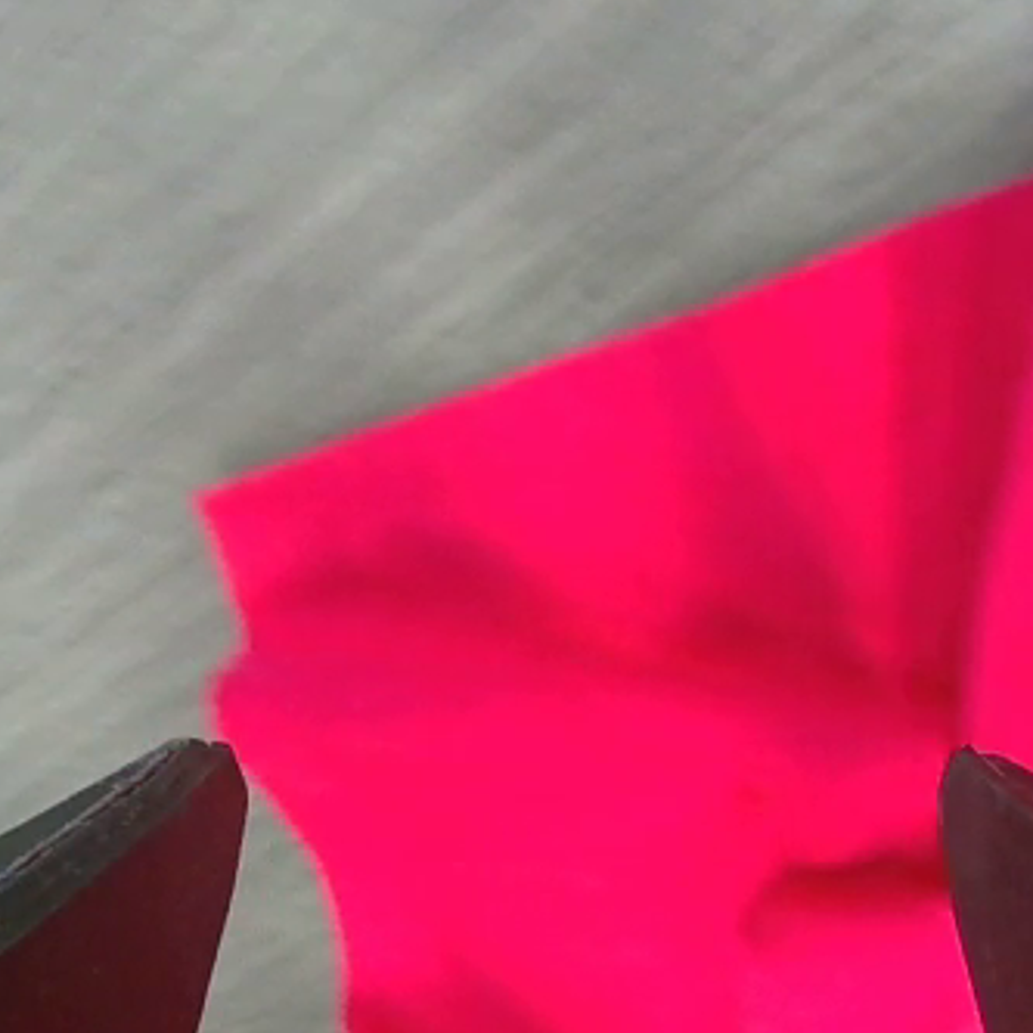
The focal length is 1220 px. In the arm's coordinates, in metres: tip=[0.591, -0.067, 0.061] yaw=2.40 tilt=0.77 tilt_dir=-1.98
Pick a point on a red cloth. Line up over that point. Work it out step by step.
Red cloth: pixel (631, 637)
Going straight down, the gripper lands at: (664, 706)
Gap right in the picture ≈ -0.005 m
Gap up in the picture ≈ 0.010 m
Picture right, in the arm's axes = (cos(yaw), sin(yaw)) = (cos(2.40), sin(2.40)) = (-0.737, 0.675)
Picture up, in the arm's axes = (-sin(yaw), cos(yaw)) = (-0.675, -0.737)
Move = gap right × picture right + gap up × picture up = -0.005 × (-0.737, 0.675) + 0.010 × (-0.675, -0.737) = (-0.003, -0.011) m
Goal = tip + move = (0.591, -0.067) + (-0.003, -0.011) = (0.588, -0.078) m
Length of the move = √((-0.003)² + (-0.011)²) = 0.011 m
Already lined up (within 0.02 m)? 0.011 < 0.02, so yes
